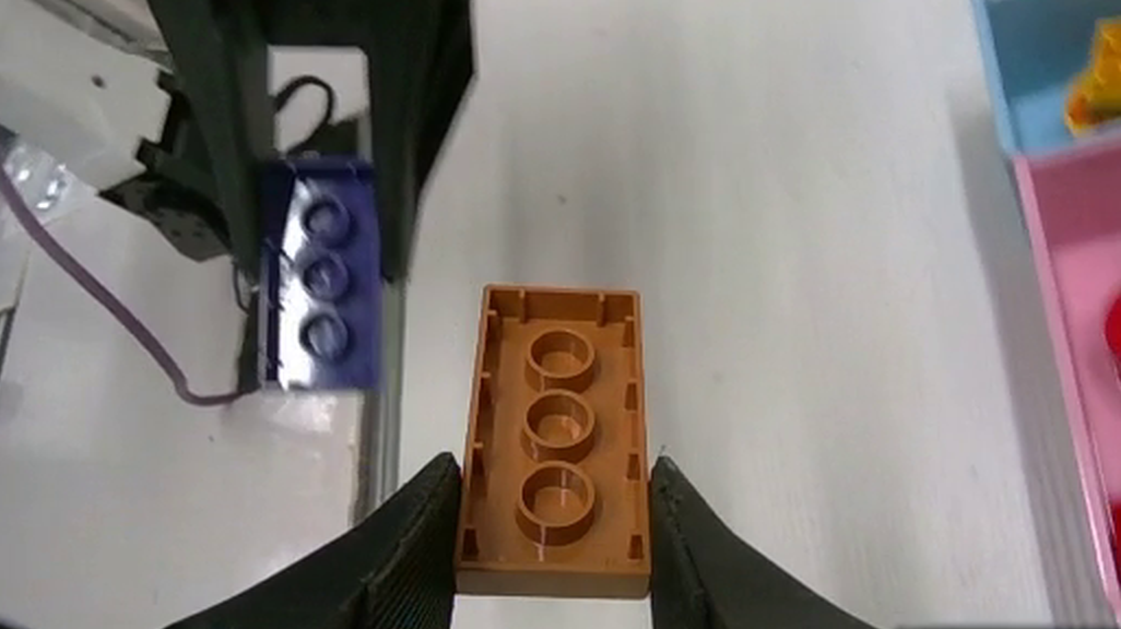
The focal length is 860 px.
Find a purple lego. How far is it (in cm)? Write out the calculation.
Pixel: (317, 315)
Edge pixels: (320, 158), (320, 389)
Apparent size = 389 - 158 = 231 px
Actual size ≈ 6.4 cm
Distance = focal length * actual size / apparent size = 860 * 6.4 / 231 = 23.8 cm
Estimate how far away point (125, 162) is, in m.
0.463
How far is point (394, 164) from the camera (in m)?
0.222
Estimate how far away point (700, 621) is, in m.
0.082
